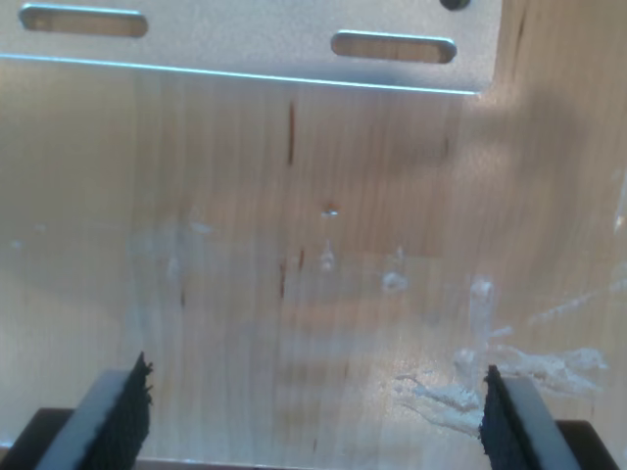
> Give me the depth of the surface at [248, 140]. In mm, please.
156 mm
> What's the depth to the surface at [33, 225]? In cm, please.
15.9 cm
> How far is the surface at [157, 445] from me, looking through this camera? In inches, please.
6.8 in
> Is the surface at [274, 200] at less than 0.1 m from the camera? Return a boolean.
false
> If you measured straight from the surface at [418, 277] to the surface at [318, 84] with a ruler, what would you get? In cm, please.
5.9 cm
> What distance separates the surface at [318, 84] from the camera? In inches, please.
6.0 in
